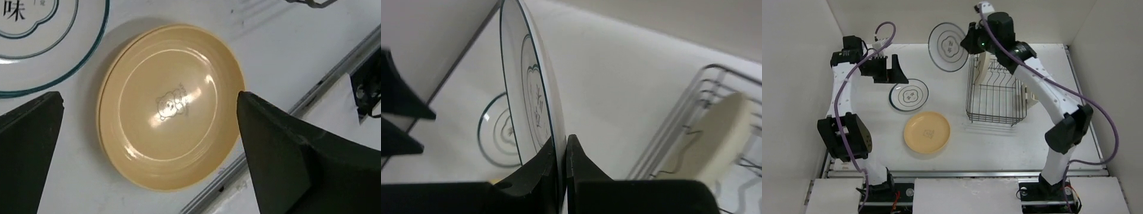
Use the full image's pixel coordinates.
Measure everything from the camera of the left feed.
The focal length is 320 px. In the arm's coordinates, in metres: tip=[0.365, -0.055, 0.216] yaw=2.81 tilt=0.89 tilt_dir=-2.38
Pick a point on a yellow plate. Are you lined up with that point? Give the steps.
Yellow plate: at (169, 104)
Going straight down, the gripper lands at: (59, 60)
Offset right in the image ≈ 0.137 m
Offset up in the image ≈ -0.066 m
Image right, in the arm's axes = (cos(yaw), sin(yaw)) = (cos(2.81), sin(2.81)) = (-0.946, 0.326)
Image up, in the arm's axes = (-sin(yaw), cos(yaw)) = (-0.326, -0.946)
Move = offset right × image right + offset up × image up = 0.137 × (-0.946, 0.326) + (-0.066) × (-0.326, -0.946) = (-0.108, 0.107) m
Goal = tip + move = (0.365, -0.055) + (-0.108, 0.107) = (0.257, 0.052) m
Length of the move = √((-0.108)² + 0.107²) = 0.152 m
Lined up (within 0.02 m)? 0.152 ≥ 0.02, so no
